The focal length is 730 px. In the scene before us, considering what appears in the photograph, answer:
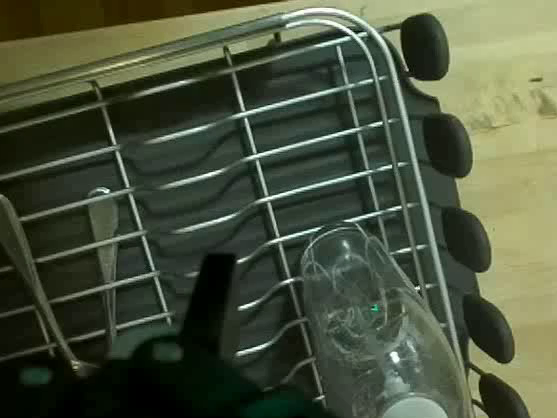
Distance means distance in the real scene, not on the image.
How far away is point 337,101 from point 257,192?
86 mm

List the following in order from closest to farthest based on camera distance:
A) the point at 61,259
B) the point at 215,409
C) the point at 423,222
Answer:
the point at 215,409 < the point at 423,222 < the point at 61,259

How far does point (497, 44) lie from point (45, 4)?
1057 mm

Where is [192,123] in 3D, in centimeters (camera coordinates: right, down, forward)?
(-6.0, -6.0, 51.3)

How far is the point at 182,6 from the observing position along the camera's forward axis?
140.3 centimetres

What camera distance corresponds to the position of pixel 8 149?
50.4 centimetres

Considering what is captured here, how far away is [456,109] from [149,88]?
0.236 m

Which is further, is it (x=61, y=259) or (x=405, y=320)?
(x=61, y=259)

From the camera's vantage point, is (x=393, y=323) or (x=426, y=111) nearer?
(x=393, y=323)

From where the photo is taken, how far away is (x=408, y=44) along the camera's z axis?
17.53 inches

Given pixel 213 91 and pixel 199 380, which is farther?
pixel 213 91

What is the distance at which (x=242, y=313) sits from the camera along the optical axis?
21.41 inches

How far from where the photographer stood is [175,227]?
52.1 cm

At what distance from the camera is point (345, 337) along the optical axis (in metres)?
0.397

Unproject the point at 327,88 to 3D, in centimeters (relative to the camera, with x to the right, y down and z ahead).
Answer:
(3.4, -8.4, 50.7)

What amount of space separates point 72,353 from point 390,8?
0.342 meters

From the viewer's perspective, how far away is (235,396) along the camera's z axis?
0.322 ft

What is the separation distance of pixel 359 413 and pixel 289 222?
8.58 inches

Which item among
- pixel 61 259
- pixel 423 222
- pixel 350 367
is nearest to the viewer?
pixel 350 367

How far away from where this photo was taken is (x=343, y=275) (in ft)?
1.513

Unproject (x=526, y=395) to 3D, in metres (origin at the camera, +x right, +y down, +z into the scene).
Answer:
(0.210, 0.158, 0.618)

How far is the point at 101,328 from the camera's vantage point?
51.6 cm

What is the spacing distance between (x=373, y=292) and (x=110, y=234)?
0.195 m
